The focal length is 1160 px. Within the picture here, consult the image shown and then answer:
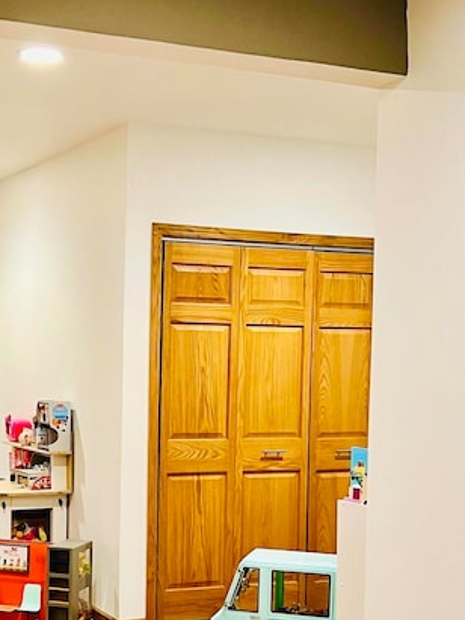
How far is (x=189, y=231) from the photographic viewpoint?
19.0 feet

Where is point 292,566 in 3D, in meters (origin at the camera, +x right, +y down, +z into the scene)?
(0.26, 1.10, 4.93)

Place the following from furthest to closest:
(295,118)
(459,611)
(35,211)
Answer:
(35,211), (295,118), (459,611)

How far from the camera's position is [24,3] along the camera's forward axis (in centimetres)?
311

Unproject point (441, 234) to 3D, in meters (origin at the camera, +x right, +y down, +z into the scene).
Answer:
(0.61, -0.22, 3.50)

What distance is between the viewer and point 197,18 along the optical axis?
3364 millimetres

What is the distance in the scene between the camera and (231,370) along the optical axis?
19.5 ft

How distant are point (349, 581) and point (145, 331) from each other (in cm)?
207

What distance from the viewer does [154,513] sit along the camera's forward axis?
564 centimetres

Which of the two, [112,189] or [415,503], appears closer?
[415,503]

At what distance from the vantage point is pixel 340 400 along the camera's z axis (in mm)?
6305

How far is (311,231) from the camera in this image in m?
6.17

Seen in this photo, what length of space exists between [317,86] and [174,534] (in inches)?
90.3

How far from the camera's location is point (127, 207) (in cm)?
562

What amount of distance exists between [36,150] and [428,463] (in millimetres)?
3569

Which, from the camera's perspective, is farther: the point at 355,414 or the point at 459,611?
the point at 355,414

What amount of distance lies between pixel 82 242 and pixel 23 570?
175 cm

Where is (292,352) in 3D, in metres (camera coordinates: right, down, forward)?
(0.31, 0.23, 6.15)

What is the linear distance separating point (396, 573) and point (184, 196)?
106 inches

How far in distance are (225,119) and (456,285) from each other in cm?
243

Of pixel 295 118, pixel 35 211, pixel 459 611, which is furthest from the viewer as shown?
pixel 35 211

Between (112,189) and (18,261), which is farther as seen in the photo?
(18,261)

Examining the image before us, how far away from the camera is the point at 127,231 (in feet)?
18.5
